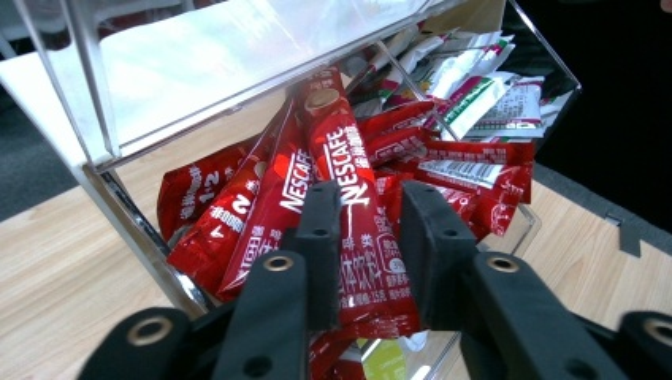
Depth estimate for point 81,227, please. roughly 35.5 centimetres
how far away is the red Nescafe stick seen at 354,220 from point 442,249 roughly 2.5 centimetres
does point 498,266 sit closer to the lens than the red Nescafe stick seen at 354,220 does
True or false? true
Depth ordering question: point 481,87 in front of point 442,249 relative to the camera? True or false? false
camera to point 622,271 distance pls roughly 37.7 centimetres
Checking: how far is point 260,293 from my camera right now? roughly 6.0 centimetres
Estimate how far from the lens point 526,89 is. roughly 21.6 centimetres
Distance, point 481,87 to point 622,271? roughly 33.3 centimetres
